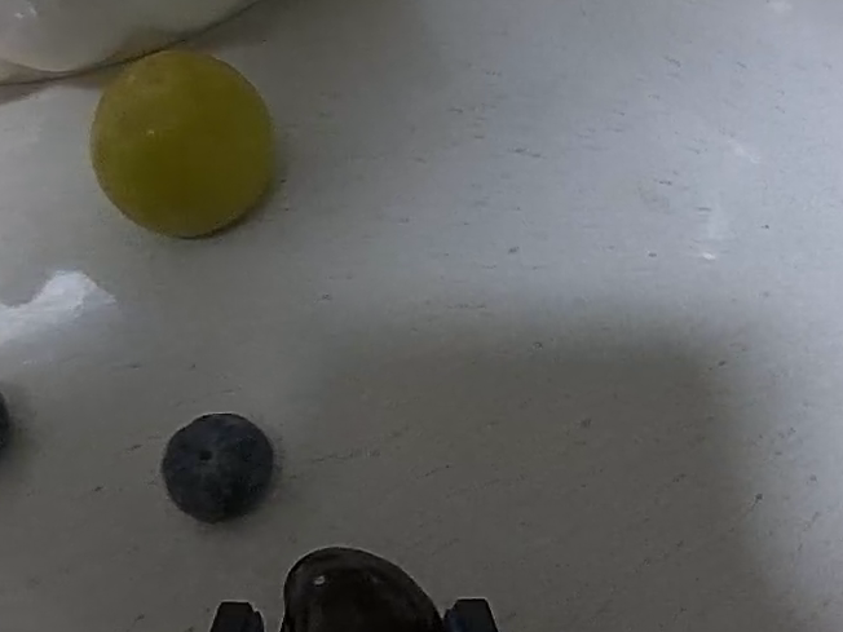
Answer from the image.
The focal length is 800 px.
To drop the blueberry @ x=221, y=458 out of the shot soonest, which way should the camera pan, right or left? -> Right.
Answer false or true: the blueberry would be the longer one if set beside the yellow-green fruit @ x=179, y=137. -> False.
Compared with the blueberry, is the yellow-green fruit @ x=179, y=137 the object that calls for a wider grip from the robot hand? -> Yes.
